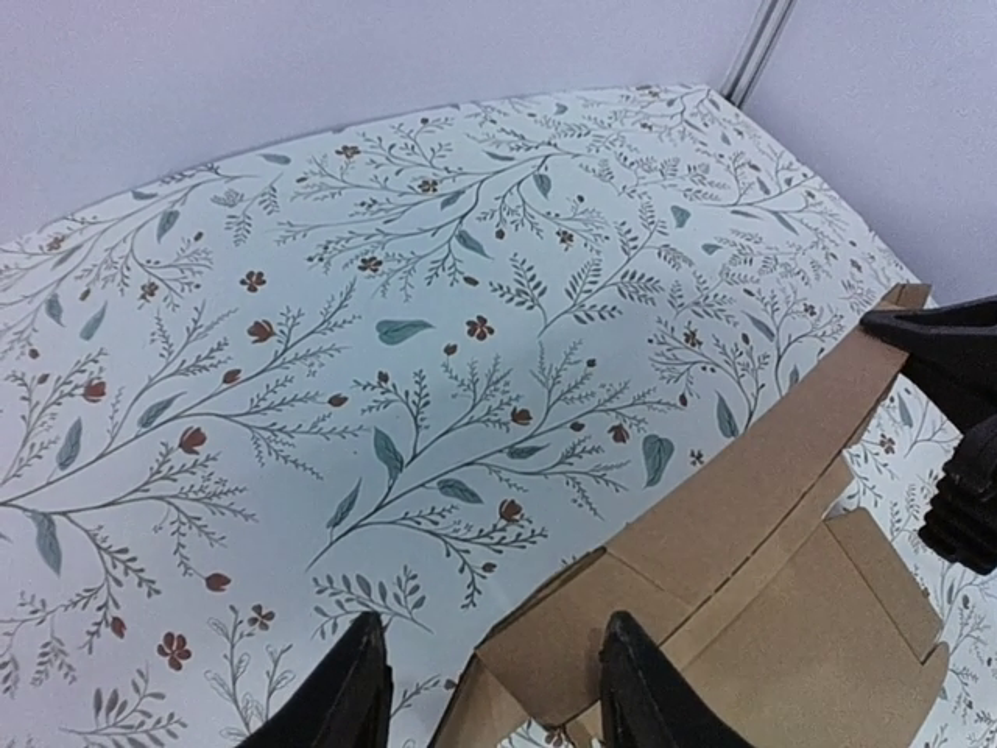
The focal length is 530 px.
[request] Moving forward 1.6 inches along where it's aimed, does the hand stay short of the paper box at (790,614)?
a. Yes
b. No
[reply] a
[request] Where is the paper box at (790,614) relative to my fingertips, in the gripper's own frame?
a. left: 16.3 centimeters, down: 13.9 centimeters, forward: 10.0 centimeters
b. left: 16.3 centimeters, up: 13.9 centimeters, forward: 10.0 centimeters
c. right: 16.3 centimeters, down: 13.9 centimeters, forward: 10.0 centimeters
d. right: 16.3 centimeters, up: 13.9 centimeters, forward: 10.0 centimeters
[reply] c
